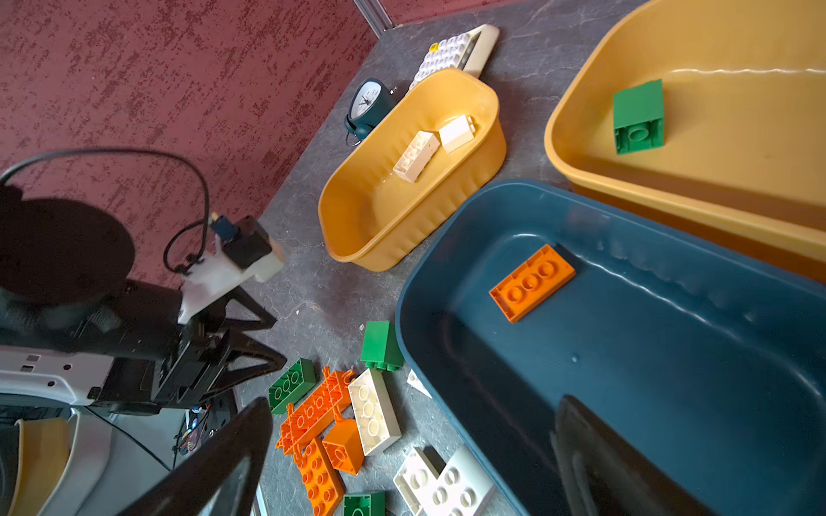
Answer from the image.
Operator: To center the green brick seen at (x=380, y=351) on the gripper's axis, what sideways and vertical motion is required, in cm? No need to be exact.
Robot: Left by 3 cm / down by 12 cm.
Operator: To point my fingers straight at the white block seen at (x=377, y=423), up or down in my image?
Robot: Down.
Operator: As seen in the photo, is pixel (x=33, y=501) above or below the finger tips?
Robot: Below.
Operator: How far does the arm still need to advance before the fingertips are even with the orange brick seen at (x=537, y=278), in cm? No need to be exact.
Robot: 15 cm.
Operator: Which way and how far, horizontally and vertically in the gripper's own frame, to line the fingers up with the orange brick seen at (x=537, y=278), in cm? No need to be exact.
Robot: Right by 11 cm / down by 4 cm.
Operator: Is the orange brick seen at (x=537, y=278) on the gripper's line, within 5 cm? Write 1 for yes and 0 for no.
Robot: 0
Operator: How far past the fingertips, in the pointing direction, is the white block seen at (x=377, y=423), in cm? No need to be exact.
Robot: 11 cm.
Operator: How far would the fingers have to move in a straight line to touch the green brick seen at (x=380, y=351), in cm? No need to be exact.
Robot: 20 cm.
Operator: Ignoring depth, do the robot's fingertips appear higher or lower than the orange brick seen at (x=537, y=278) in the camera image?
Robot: Lower.
